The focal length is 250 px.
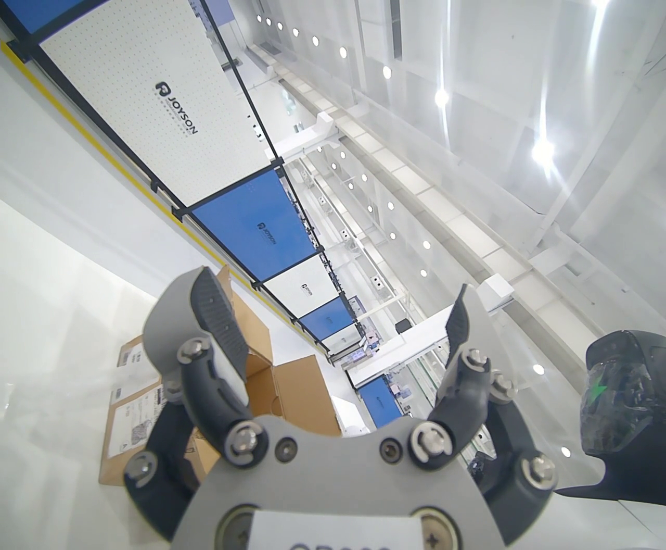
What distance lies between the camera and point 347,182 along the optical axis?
762.6cm

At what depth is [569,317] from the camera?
14.572ft

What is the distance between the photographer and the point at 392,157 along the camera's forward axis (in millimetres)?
6411

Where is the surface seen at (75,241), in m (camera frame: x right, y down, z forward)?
(-1.380, -0.173, 1.213)

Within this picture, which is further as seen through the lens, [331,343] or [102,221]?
[331,343]

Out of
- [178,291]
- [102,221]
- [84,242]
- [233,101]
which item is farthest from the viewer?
[233,101]

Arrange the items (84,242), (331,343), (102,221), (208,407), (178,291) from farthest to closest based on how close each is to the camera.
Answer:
(331,343)
(102,221)
(84,242)
(178,291)
(208,407)

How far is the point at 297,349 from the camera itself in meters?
4.261

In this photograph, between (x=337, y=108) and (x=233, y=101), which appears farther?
(x=337, y=108)

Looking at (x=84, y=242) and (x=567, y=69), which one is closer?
(x=84, y=242)

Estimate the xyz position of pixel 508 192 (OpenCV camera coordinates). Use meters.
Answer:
(3.189, -1.550, 4.584)

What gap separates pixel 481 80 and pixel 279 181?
365.2cm

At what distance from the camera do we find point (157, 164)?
2110 millimetres

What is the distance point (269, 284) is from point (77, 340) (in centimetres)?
349.8

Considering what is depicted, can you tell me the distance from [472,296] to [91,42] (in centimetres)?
257.8

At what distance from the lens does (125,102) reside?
5.605ft

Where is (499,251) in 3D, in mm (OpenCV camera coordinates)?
(3461, -513, 5298)

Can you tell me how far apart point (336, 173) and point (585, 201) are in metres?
5.969

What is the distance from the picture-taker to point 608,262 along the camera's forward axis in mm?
3711

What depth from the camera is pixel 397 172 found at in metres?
6.247

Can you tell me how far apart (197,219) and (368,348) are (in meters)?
5.131

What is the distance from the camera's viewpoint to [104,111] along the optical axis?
1.695 m

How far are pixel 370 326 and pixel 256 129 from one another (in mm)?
5391
